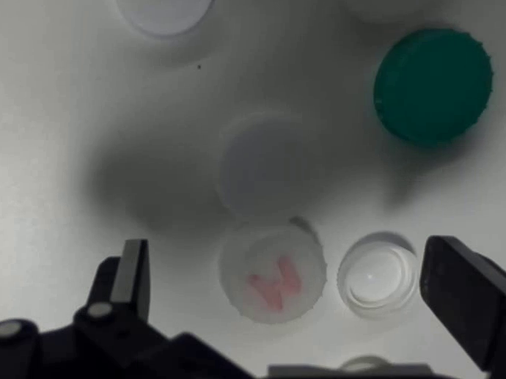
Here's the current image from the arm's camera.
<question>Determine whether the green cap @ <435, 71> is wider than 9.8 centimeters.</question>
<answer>no</answer>
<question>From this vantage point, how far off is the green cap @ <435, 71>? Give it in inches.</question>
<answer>That's 6.8 inches.</answer>
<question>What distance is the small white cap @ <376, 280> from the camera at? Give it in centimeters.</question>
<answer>Depth: 20.0 centimeters.</answer>
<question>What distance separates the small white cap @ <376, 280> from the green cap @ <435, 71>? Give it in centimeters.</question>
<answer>~8.2 centimeters</answer>
